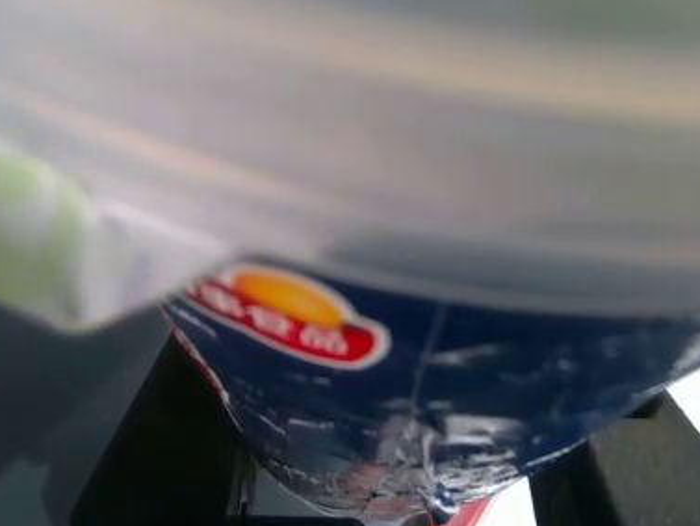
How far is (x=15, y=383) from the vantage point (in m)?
0.237

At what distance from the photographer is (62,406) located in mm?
237

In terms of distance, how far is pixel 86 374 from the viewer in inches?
9.69

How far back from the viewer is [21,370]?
0.240 metres

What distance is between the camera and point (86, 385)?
24.4 centimetres

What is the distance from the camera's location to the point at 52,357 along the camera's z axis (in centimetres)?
24.6

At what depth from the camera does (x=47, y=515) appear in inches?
8.46

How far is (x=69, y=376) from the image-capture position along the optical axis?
24.4 cm
